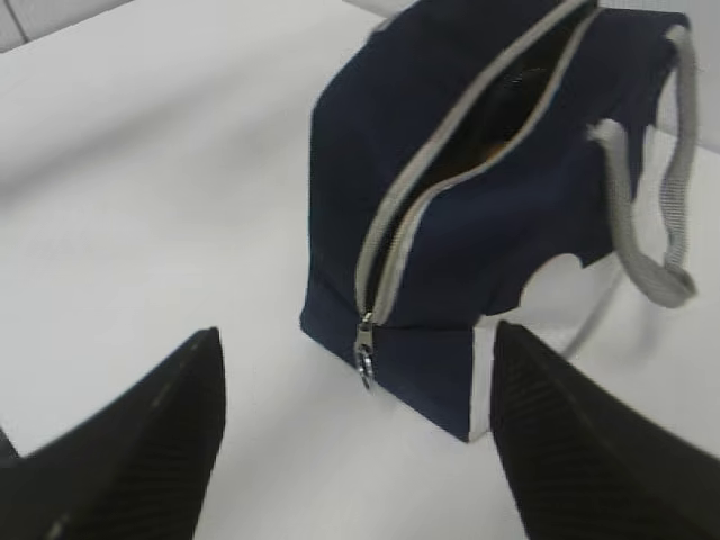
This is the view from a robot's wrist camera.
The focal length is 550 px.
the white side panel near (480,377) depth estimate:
313 mm
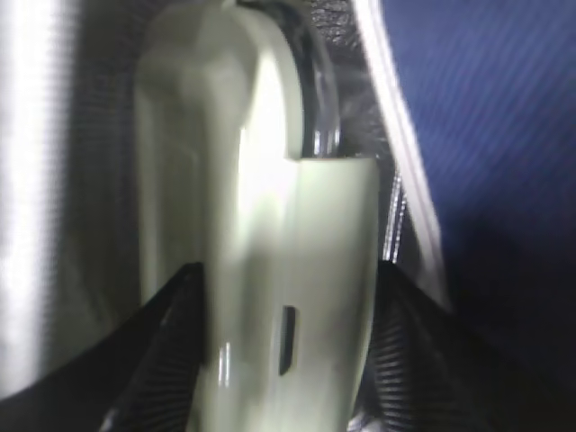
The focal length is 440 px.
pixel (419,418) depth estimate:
82 mm
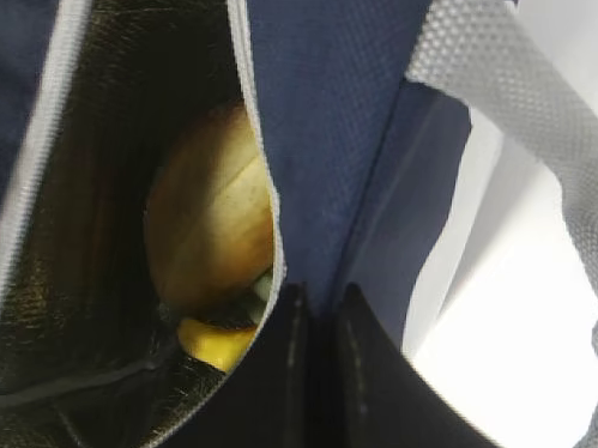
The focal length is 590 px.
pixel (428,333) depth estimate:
336 mm
